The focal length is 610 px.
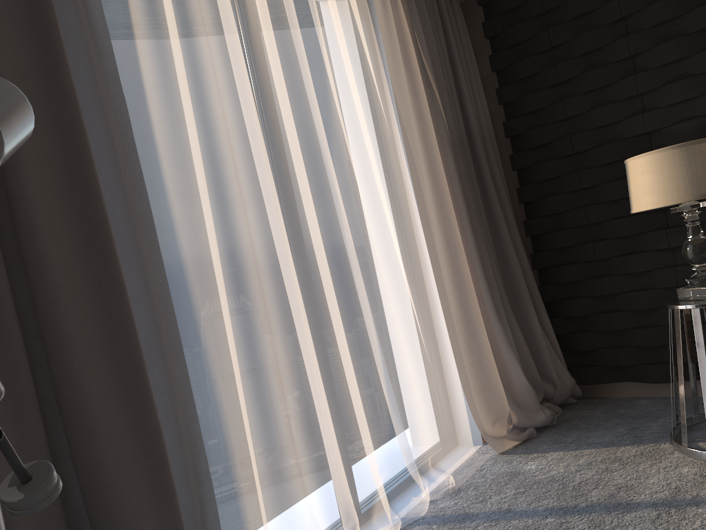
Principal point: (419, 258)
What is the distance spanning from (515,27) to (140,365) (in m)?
2.85

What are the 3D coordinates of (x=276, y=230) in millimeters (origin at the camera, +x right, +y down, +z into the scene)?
(-468, -92, 1987)

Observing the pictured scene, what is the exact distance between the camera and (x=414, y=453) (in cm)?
253

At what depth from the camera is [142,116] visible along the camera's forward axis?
5.51ft

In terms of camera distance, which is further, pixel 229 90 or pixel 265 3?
pixel 265 3

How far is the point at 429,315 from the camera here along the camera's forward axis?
9.24 ft

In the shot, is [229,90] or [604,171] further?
[604,171]

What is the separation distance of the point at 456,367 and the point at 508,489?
0.65 metres

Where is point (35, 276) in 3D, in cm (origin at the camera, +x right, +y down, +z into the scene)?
(-79, 4, 124)

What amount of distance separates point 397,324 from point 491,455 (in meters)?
0.88

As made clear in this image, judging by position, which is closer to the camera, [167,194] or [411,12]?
[167,194]

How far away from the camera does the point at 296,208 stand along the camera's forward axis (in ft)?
6.94

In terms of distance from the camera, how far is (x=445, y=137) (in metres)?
3.04

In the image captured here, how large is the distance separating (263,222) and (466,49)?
210cm

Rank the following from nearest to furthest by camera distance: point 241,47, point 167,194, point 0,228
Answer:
point 0,228 → point 167,194 → point 241,47

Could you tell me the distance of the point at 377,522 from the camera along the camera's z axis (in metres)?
2.17

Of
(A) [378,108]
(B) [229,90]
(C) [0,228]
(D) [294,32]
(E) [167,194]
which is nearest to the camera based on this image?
(C) [0,228]

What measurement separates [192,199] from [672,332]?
206 centimetres

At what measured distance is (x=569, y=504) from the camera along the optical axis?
2.26m

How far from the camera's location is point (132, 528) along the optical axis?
1244 mm

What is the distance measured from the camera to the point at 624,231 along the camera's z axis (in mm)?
3207

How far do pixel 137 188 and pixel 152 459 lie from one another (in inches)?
26.5

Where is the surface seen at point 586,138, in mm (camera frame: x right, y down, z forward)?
(905, -653, 3289)
